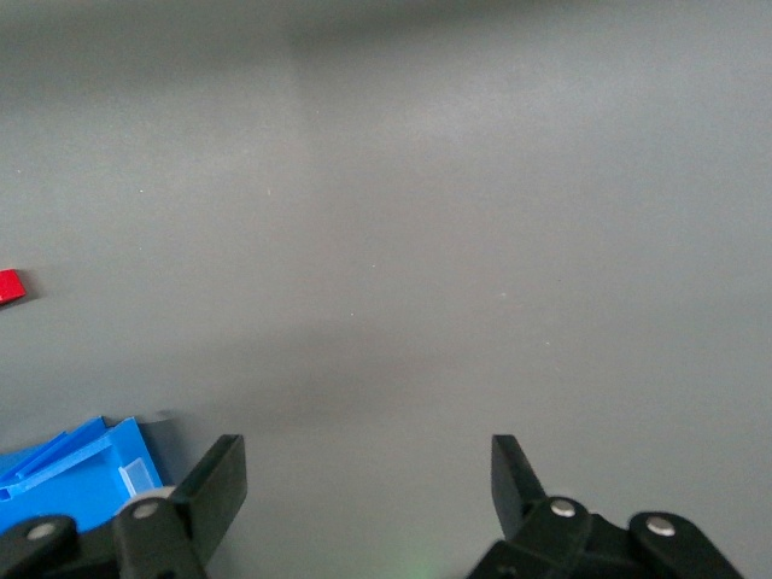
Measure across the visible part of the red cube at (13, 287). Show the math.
Physical span ≈ 4.0 cm
Opposite edges: (13, 269), (13, 300)
Span in pixels = 300 − 269 = 31 px
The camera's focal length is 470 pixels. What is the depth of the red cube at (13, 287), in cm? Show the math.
Depth = focal length × physical span / span in pixels = 470 × 4.0 / 31 = 60.6 cm
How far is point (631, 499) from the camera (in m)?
0.640
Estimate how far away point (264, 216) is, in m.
0.561
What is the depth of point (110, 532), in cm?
10.7
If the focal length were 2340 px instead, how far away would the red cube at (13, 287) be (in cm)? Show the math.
Depth = focal length × physical span / span in pixels = 2340 × 4.0 / 31 = 301.9 cm
